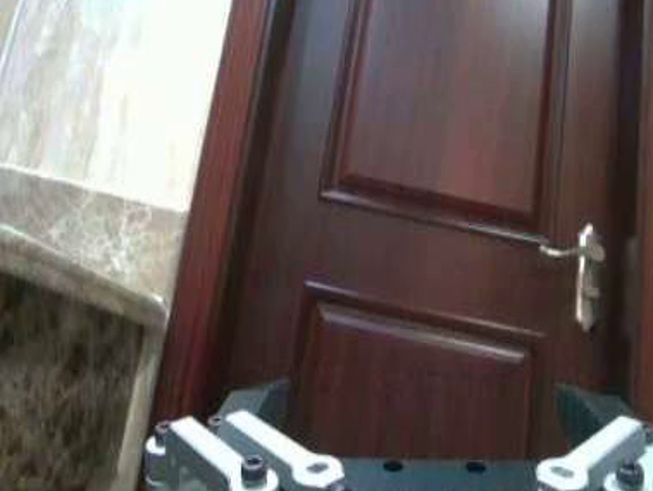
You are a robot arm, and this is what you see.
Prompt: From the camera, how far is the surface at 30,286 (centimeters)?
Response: about 64.3 centimeters

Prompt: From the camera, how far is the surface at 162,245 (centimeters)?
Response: about 96.6 centimeters

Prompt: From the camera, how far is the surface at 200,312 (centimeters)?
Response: about 93.8 centimeters

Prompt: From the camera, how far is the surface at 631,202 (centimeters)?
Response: about 95.7 centimeters

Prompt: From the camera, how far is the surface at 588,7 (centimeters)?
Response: about 109.9 centimeters

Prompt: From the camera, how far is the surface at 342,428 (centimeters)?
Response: about 100.5 centimeters

